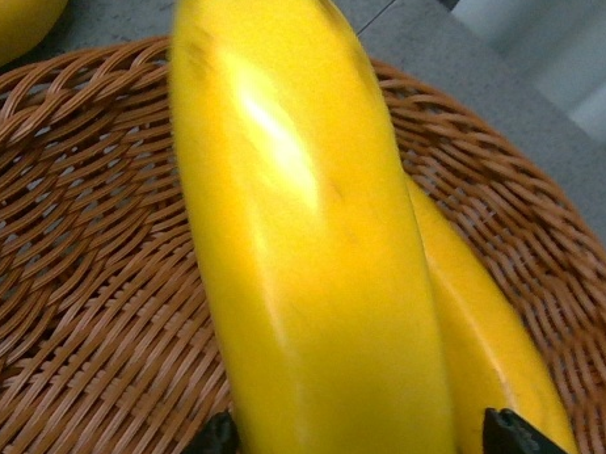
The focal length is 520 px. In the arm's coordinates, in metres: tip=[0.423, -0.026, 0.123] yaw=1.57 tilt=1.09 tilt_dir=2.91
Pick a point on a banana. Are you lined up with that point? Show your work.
Banana: at (299, 314)
Going straight down, the gripper lands at: (340, 422)
Offset right in the image ≈ -0.018 m
Offset up in the image ≈ 0.010 m
Image right, in the arm's axes = (cos(yaw), sin(yaw)) = (cos(1.57), sin(1.57)) = (0.001, 1.000)
Image up, in the arm's axes = (-sin(yaw), cos(yaw)) = (-1.000, 0.001)
Move = offset right · image right + offset up · image up = -0.018 · (0.001, 1.000) + 0.010 · (-1.000, 0.001) = (-0.010, -0.018) m
Goal = tip + move = (0.423, -0.026) + (-0.010, -0.018) = (0.413, -0.044) m
Distance to move = √((-0.010)² + (-0.018)²) = 0.021 m
Lined up (within 0.02 m)? 0.021 ≥ 0.02, so no
